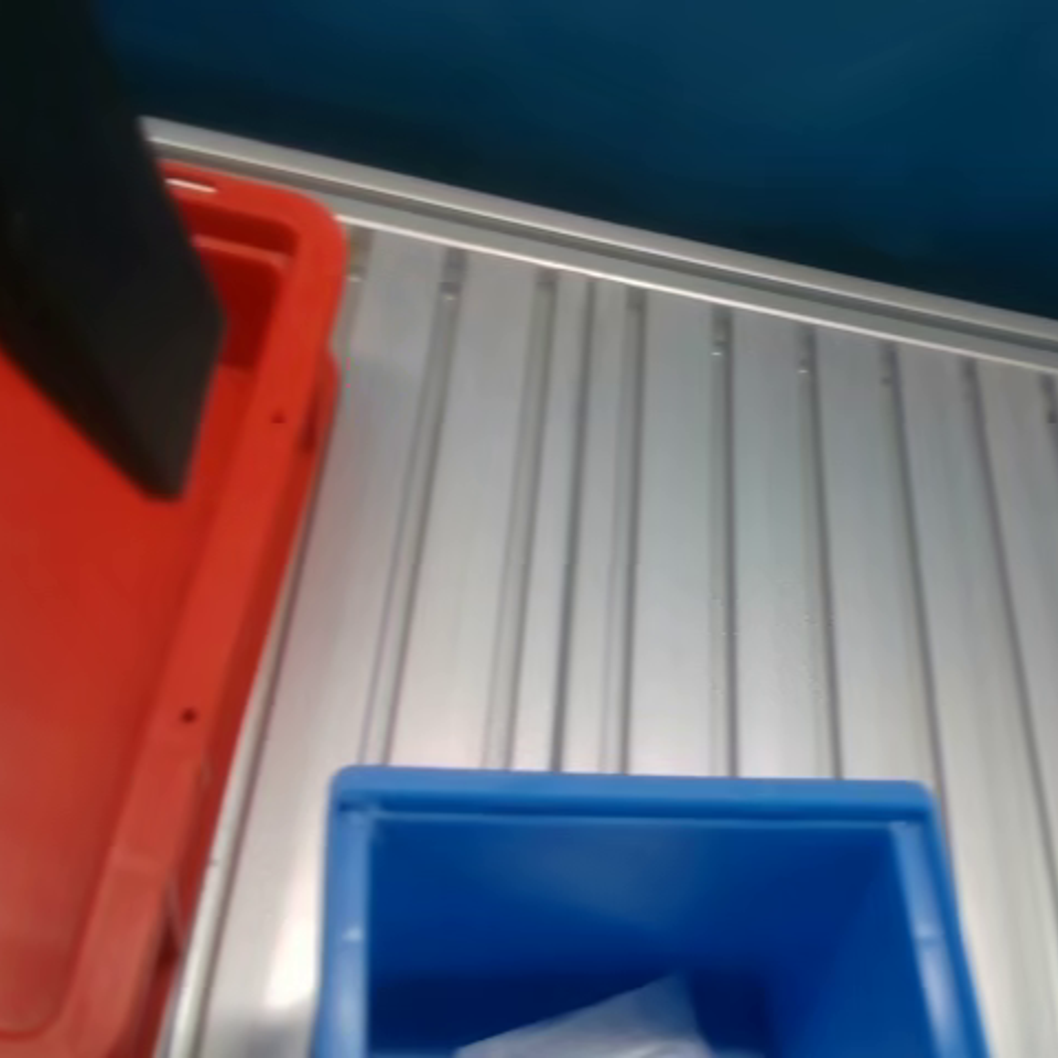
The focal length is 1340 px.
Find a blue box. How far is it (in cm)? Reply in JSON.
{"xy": [501, 902], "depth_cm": 35.3}
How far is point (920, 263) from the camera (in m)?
0.720
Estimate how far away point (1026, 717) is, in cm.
52.5
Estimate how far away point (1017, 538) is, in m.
0.577
